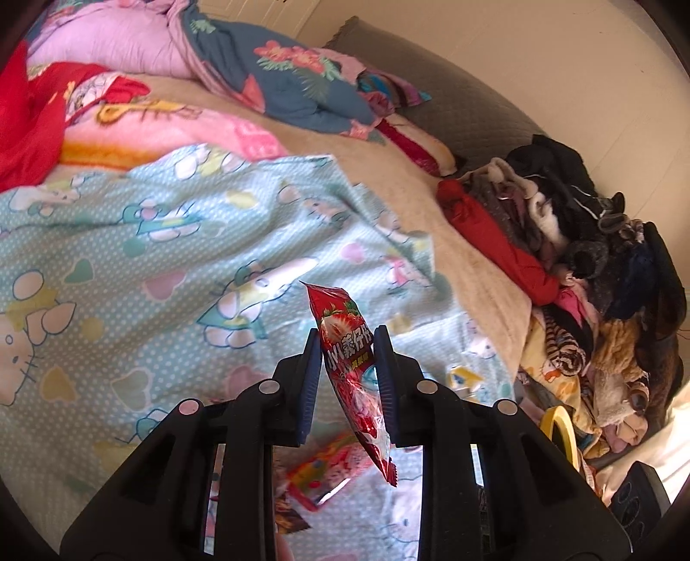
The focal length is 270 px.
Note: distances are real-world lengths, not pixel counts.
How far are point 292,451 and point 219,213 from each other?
228 millimetres

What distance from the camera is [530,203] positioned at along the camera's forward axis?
0.74 metres

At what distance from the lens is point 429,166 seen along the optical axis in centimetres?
103.5

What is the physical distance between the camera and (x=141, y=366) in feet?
0.43

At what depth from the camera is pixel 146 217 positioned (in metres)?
0.19

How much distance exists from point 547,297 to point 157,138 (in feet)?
3.47

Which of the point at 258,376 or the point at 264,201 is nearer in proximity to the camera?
the point at 258,376

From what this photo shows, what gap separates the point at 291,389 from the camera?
0.256ft

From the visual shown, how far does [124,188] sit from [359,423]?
0.27m

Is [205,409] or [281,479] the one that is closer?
[205,409]

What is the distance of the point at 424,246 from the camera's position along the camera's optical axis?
1.328 feet

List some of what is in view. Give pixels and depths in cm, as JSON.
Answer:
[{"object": "red strawberry-print wrapper", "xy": [349, 345], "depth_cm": 11.7}]

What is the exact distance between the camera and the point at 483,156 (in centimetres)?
116.5

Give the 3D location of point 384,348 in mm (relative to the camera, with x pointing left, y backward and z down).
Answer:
(-16, -103, 29)

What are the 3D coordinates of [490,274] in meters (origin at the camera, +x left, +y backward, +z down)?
(-0.386, -0.630, 0.000)

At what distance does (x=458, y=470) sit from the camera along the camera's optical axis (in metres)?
0.04

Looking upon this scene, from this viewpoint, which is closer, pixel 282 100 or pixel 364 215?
pixel 364 215

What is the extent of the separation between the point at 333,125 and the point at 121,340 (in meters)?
0.76
